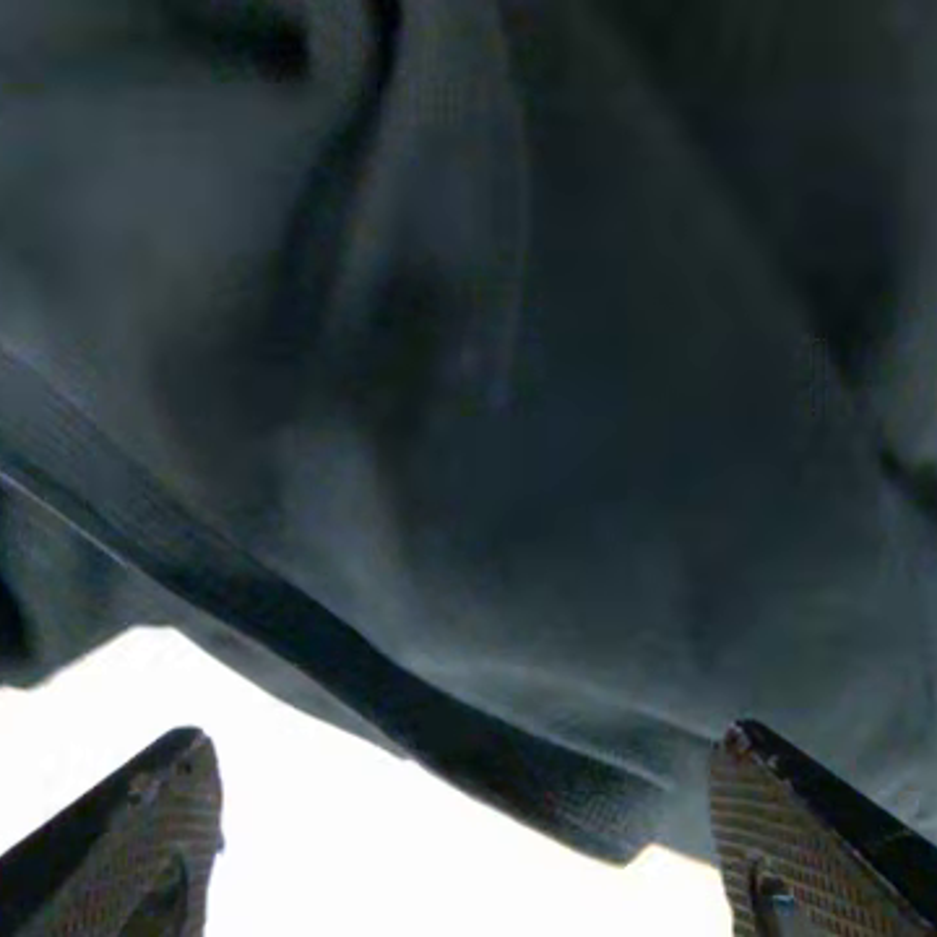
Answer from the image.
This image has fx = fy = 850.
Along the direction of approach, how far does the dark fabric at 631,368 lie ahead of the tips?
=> The dark fabric at 631,368 lies ahead of the gripper tips, along the gripper axis, by 0.057 m.
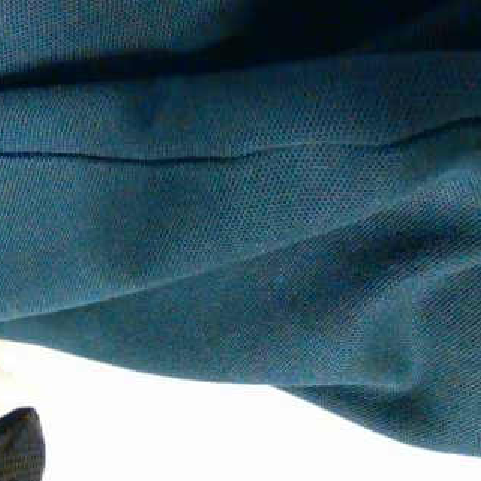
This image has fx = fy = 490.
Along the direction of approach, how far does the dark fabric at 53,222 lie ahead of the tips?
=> The dark fabric at 53,222 lies ahead of the gripper tips, along the gripper axis, by 0.048 m.
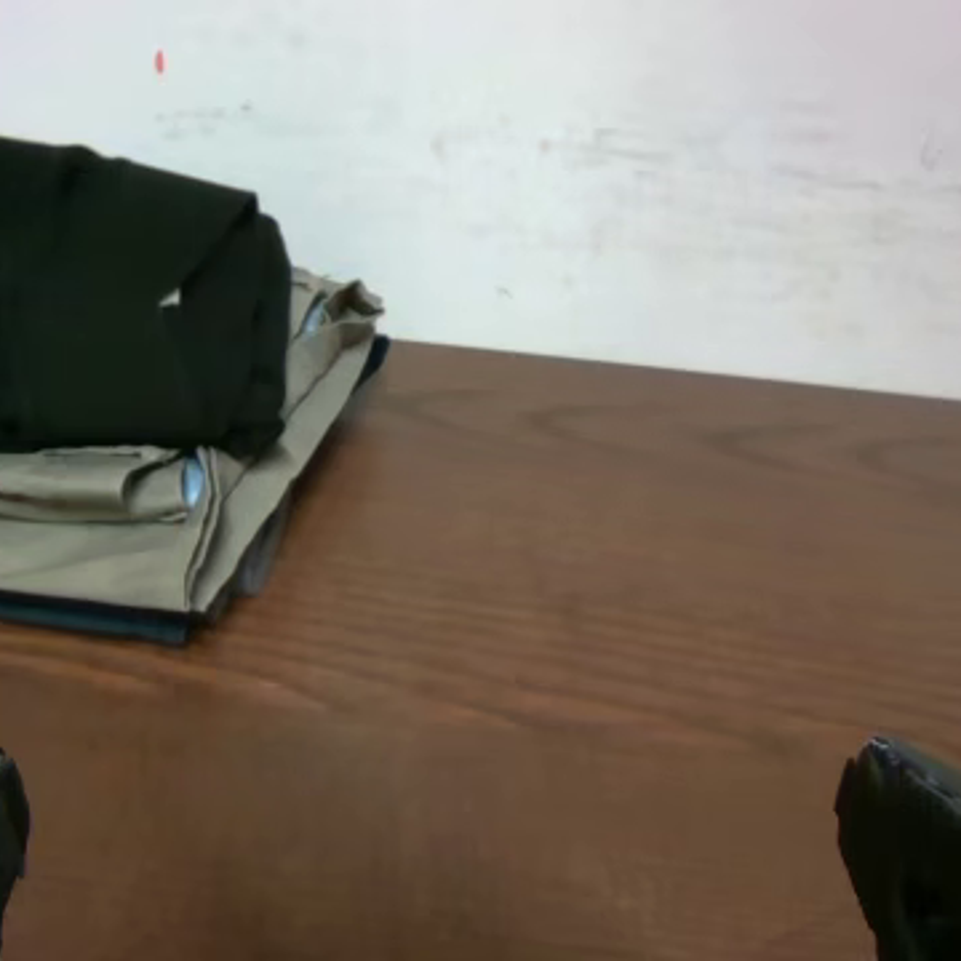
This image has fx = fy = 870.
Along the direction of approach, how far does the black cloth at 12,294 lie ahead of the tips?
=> The black cloth at 12,294 lies ahead of the gripper tips, along the gripper axis, by 0.279 m.
